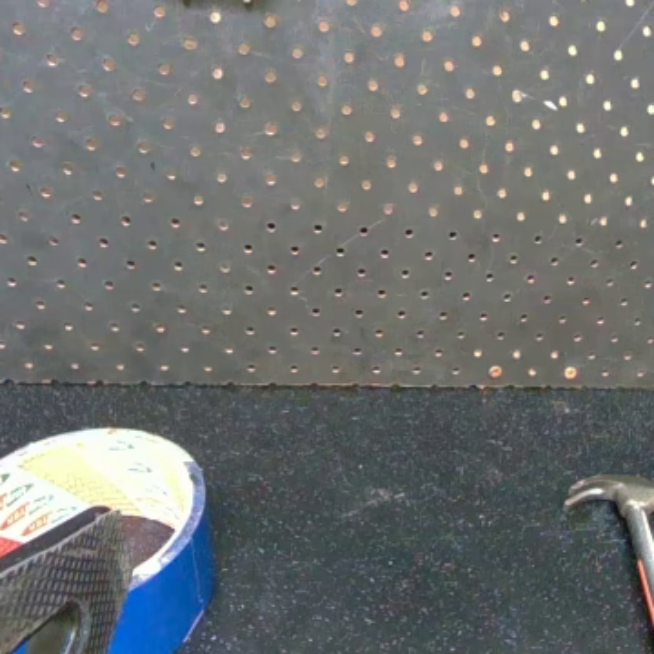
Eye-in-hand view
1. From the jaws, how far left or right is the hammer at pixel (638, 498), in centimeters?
To line the gripper up with the hammer at pixel (638, 498), it needs to move 11.7 centimeters right.
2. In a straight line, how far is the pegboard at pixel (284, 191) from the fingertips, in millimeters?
From the fingertips, the distance to the pegboard at pixel (284, 191) comes to 252 millimeters.
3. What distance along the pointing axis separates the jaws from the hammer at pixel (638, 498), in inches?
The remaining forward travel before the fingers are even with the hammer at pixel (638, 498) is 6.2 inches.
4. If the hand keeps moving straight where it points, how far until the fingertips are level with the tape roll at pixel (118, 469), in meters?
The remaining forward travel before the fingers are even with the tape roll at pixel (118, 469) is 0.123 meters.
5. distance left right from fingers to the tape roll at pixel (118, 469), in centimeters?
Seen from the wrist camera, the tape roll at pixel (118, 469) is offset from the fingertips by 12.6 centimeters left.
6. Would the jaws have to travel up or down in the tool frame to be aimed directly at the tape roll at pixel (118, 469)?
For pointing at the tape roll at pixel (118, 469), the required vertical shift in the end effector's frame is down.
